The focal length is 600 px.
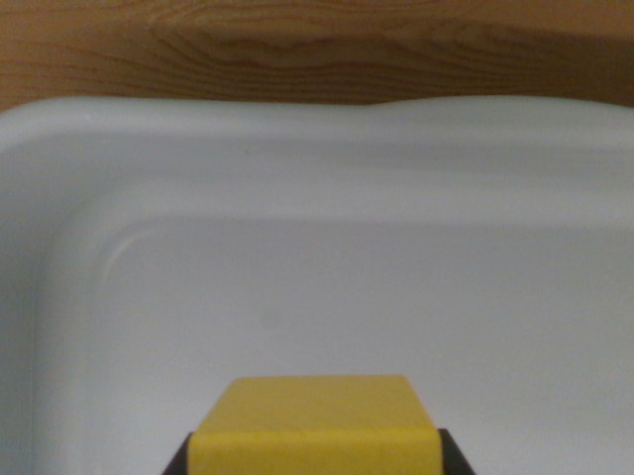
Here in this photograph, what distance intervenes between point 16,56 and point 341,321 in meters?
0.280

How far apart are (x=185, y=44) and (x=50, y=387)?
0.243m

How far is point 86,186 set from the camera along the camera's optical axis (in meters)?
0.372

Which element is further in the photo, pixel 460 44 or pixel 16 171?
pixel 460 44

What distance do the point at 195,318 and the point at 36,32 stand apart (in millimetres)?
218

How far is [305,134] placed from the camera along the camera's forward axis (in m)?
0.289

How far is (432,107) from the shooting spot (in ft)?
0.935

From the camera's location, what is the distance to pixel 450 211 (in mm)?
401

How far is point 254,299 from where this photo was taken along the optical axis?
0.403 metres

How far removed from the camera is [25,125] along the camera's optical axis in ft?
0.945

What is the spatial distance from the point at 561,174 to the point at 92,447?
0.344 meters

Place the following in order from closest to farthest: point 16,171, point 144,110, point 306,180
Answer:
1. point 144,110
2. point 16,171
3. point 306,180

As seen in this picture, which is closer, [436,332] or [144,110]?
[144,110]

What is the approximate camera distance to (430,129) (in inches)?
11.28

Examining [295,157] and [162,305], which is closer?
[295,157]

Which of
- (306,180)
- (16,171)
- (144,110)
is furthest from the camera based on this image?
(306,180)

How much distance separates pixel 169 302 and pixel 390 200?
0.162 meters

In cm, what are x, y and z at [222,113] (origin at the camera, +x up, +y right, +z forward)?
(6.2, -4.7, 28.6)

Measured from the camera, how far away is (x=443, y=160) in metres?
0.326

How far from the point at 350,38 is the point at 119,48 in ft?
0.506

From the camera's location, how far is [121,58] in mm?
409

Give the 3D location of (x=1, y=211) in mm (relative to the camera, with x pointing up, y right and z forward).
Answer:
(18, -176, 336)

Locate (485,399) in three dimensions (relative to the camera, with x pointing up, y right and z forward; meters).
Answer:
(-0.103, 0.109, 0.402)
